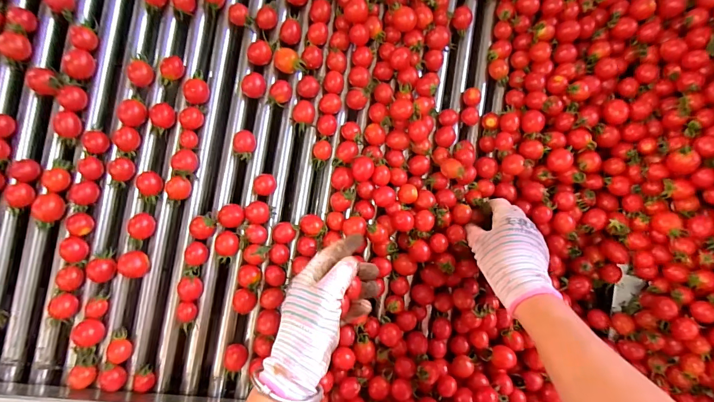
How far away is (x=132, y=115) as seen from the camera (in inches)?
17.00

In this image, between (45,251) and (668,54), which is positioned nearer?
(45,251)

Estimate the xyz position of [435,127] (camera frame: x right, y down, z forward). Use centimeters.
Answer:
(10.7, -10.0, 51.2)

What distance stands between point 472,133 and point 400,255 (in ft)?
0.662

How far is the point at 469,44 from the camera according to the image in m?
0.525

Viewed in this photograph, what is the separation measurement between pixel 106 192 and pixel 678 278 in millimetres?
701

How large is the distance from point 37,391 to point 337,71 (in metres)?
0.508

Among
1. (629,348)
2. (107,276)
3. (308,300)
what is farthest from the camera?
(629,348)

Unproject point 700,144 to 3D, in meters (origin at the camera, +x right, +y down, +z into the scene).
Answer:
(0.415, -0.068, 0.454)

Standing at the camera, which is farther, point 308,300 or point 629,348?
point 629,348

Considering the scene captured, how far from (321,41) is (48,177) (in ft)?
1.154

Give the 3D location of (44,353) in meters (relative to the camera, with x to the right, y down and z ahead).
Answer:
(-0.353, 0.173, 0.423)

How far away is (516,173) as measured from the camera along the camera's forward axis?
0.494m

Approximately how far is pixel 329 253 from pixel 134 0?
0.381 metres

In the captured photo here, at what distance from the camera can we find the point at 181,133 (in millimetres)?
454

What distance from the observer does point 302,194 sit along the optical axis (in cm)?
48.4

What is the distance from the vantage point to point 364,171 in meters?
0.462

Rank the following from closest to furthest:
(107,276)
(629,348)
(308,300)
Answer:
(308,300), (107,276), (629,348)

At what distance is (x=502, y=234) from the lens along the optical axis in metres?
0.426

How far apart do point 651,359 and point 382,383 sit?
33.8 cm

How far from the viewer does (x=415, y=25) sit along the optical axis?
48.1 cm

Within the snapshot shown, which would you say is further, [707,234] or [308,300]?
[707,234]

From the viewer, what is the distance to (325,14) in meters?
0.470
